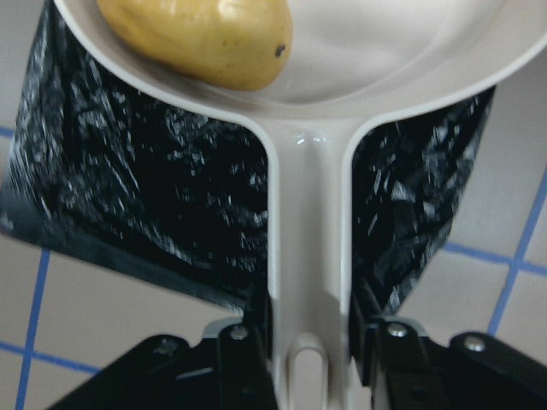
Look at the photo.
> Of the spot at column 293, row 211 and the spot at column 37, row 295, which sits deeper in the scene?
The spot at column 37, row 295.
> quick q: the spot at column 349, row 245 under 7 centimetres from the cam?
No.
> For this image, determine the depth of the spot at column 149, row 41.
Around 19 centimetres.
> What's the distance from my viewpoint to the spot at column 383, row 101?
Around 20 centimetres.
